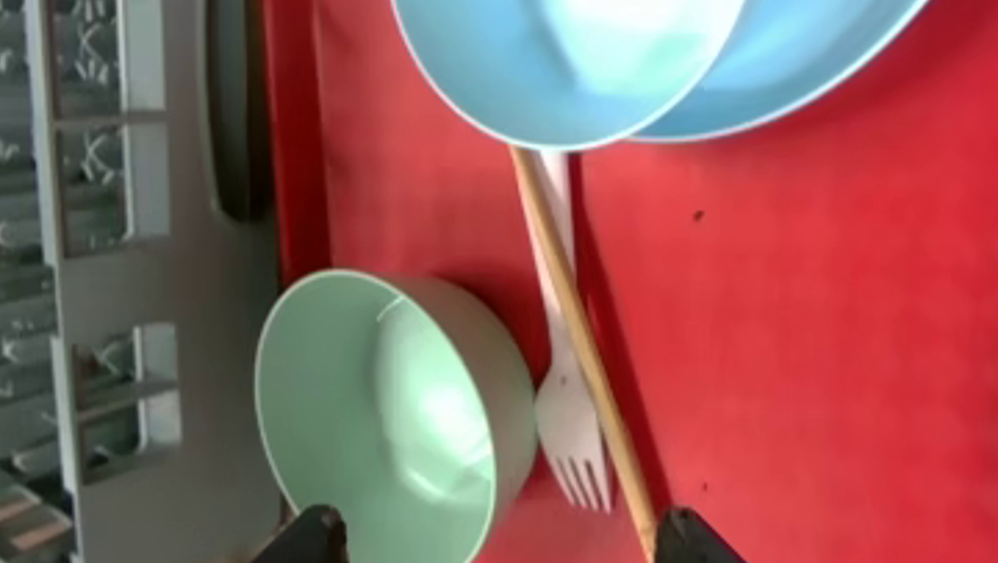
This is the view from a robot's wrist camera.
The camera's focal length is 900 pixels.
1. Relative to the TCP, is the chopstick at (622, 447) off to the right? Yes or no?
yes
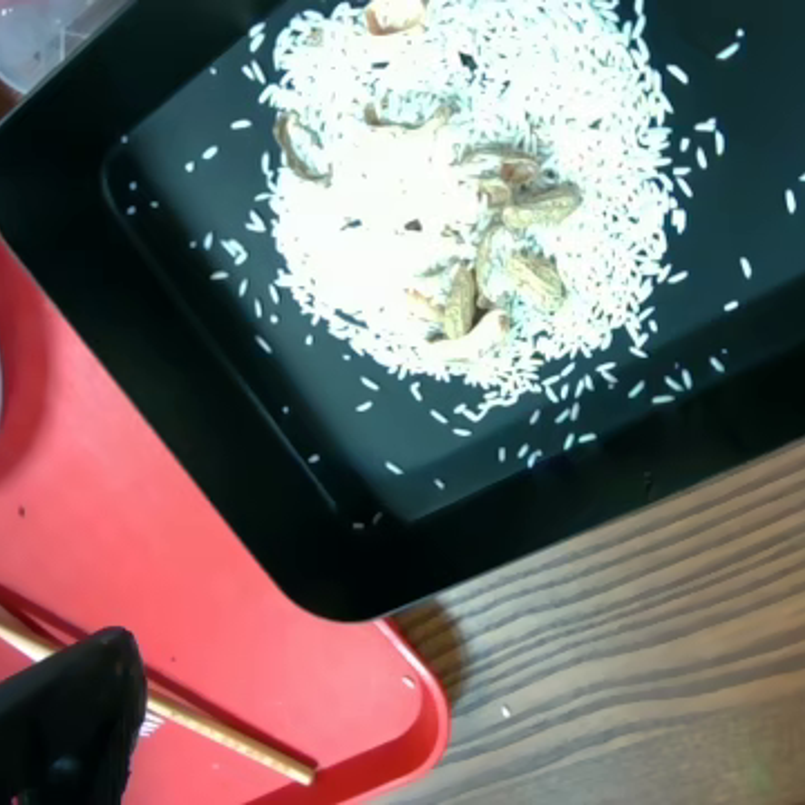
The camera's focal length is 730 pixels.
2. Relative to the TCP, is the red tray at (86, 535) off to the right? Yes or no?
no
